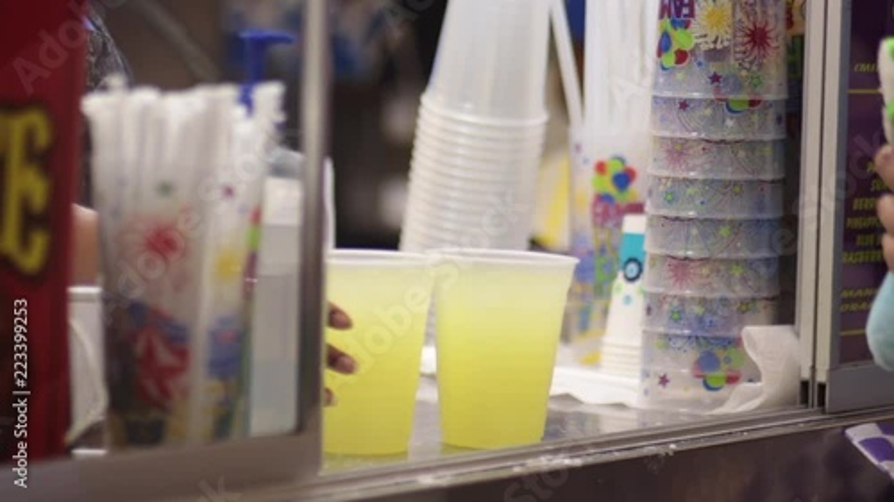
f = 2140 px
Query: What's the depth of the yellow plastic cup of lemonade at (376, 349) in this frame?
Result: Roughly 1.36 metres.
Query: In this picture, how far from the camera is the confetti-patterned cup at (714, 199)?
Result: Depth: 1.53 metres.
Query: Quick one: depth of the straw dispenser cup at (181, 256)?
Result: Somewhere near 1.17 metres.
